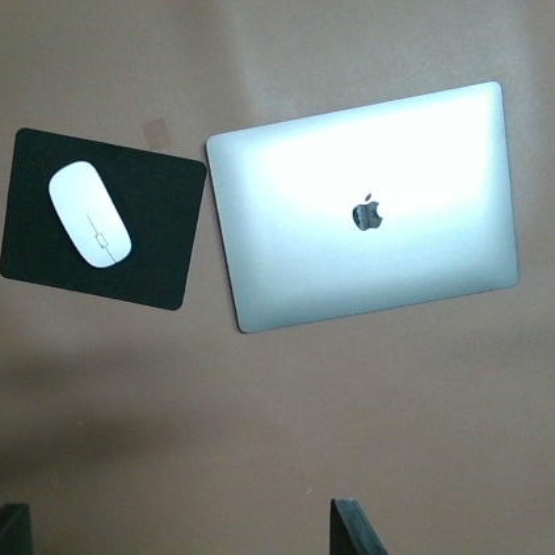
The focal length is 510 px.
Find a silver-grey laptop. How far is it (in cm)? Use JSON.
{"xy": [375, 206], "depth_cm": 52.8}
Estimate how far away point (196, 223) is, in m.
0.544
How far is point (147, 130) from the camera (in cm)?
53.0
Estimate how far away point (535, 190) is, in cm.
52.5
